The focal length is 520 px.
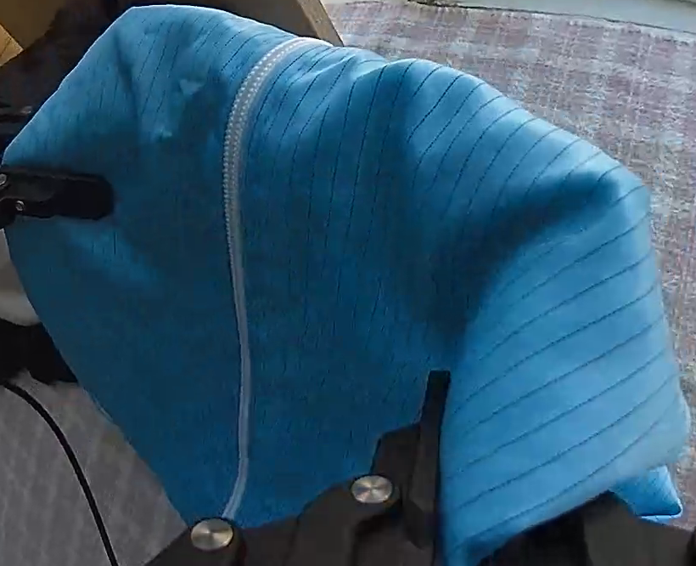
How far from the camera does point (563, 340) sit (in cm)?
7.4

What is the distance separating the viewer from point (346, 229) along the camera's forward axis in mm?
118

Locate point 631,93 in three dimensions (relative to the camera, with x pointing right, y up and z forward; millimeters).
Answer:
(140, 96, 224)

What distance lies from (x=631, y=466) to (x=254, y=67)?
4.70 inches

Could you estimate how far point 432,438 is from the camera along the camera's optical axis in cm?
8.8

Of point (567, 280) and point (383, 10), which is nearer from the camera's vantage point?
point (567, 280)

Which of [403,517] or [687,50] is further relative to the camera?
[687,50]

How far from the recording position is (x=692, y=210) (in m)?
0.197

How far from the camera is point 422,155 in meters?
0.101

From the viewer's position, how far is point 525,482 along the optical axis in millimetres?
67

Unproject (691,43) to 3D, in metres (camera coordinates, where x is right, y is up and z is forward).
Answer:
(0.177, 0.128, 0.213)

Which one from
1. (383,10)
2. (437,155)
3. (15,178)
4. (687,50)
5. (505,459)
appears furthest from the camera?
(383,10)

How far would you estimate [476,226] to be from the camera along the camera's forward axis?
94 mm

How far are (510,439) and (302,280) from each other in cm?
7.1

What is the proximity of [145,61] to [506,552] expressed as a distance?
15.1 cm

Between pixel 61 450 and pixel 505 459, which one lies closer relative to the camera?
pixel 505 459

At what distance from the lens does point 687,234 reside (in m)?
0.196

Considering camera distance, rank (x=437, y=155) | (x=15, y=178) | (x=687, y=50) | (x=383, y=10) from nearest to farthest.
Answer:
(x=437, y=155)
(x=15, y=178)
(x=687, y=50)
(x=383, y=10)

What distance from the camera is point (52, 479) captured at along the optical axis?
35.4 cm

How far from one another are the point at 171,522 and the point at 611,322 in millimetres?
300

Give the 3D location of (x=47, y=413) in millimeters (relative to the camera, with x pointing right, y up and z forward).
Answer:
(-250, -106, 370)

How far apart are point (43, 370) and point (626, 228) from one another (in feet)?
1.373

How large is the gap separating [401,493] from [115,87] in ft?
0.457
